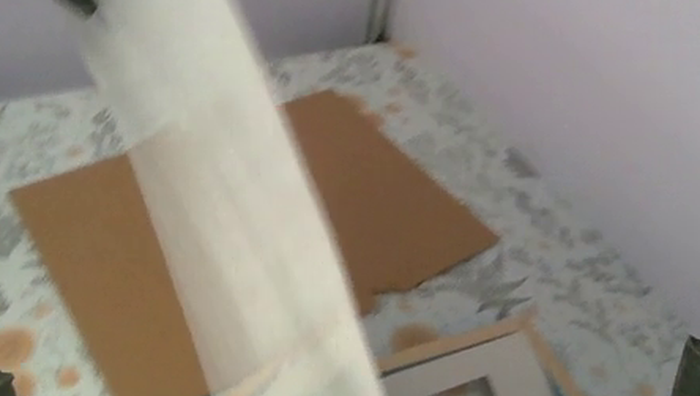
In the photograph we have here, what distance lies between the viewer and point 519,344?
2.030ft

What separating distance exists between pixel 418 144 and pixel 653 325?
12.73 inches

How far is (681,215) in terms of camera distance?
0.639 m

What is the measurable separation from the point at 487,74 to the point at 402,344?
39.4cm

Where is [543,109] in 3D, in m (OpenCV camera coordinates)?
(0.220, -0.102, 0.773)

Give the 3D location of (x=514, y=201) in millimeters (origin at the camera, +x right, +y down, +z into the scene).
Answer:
(185, 3, 764)

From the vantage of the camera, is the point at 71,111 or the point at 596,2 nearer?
the point at 596,2

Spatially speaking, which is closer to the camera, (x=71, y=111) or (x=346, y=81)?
(x=71, y=111)

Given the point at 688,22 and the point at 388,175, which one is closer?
the point at 688,22

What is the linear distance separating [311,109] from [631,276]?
410mm

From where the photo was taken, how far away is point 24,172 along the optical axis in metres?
0.696

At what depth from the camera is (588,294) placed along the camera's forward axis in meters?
0.677

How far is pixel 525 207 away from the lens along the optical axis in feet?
2.497

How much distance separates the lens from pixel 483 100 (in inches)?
34.24

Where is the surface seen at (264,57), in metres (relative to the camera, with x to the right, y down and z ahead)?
(-0.125, -0.204, 0.974)

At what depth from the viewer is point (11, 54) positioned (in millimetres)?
805

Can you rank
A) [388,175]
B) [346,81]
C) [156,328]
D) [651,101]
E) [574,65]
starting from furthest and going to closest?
1. [346,81]
2. [388,175]
3. [574,65]
4. [651,101]
5. [156,328]

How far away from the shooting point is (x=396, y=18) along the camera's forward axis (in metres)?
1.007

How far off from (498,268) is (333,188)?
0.193 metres

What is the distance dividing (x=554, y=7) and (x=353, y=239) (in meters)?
0.326

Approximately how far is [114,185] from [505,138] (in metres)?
0.468

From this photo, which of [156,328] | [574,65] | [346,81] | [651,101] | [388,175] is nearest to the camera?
[156,328]

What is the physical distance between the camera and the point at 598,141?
71.0cm
